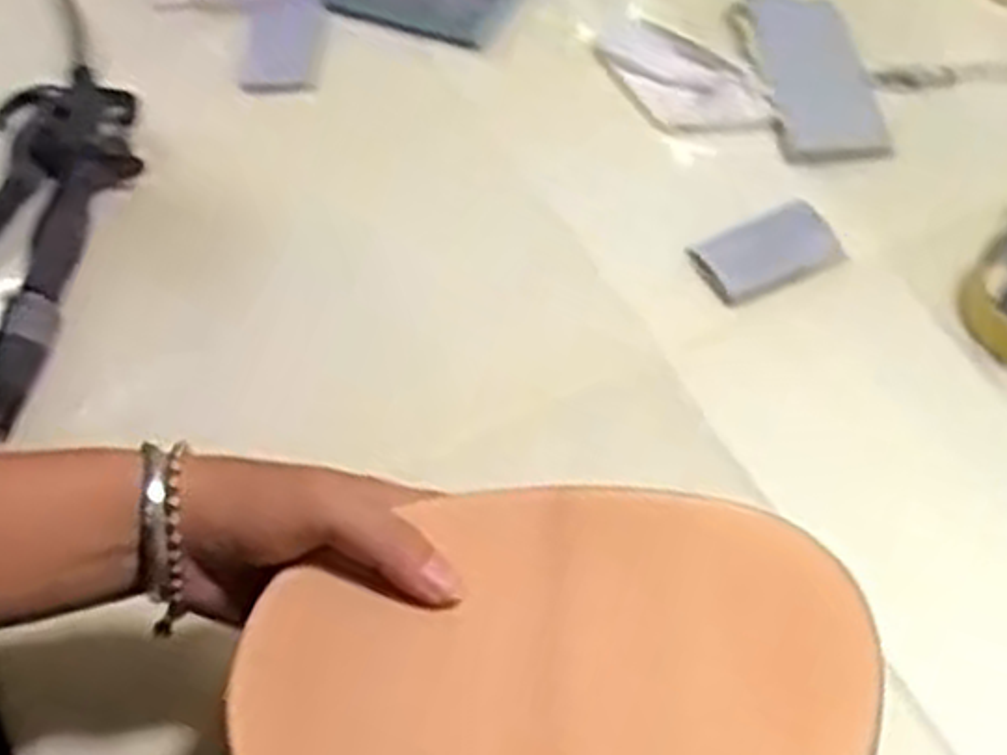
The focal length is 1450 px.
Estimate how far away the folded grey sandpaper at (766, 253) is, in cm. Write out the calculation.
Opposite edges: (702, 280), (830, 225)
Actual size ~ 6.9 cm
Apparent size = sqrt((830 - 702)**2 + (280 - 225)**2) = 139 px
Distance from the camera = focal length * actual size / apparent size = 1450 * 6.9 / 139 = 72.0 cm
